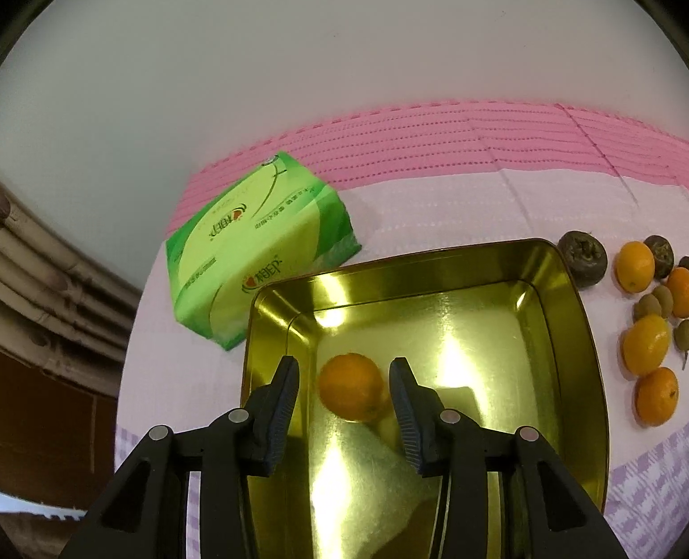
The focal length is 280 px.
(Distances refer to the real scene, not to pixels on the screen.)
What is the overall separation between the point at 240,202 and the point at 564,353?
0.745 feet

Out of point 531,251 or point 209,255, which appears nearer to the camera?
point 531,251

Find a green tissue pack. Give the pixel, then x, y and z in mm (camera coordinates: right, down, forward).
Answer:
[252,258], at (-55, -13, 159)

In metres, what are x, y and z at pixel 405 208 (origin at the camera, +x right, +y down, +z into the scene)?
(0.050, -0.058, 0.216)

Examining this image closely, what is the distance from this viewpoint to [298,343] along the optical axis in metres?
0.181

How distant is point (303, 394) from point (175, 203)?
0.491 metres

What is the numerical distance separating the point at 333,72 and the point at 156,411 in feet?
1.370

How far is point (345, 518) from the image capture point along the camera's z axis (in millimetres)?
119

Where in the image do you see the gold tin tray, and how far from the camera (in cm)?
[574, 330], 10.1 cm

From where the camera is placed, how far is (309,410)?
6.32 inches

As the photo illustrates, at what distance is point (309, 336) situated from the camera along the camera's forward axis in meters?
0.184

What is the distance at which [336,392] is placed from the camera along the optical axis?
132mm

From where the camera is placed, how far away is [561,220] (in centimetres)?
16.6

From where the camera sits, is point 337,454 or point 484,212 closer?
point 337,454

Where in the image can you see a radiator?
(25, 276)

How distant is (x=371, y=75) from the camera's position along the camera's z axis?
0.266 m

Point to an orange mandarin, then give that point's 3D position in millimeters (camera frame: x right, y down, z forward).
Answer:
[351, 386], at (4, 54, 130)

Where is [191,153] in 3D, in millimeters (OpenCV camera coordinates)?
(-249, -209, 364)

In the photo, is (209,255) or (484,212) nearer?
(209,255)

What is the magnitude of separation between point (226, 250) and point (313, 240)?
0.186ft

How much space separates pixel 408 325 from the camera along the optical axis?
0.168 meters
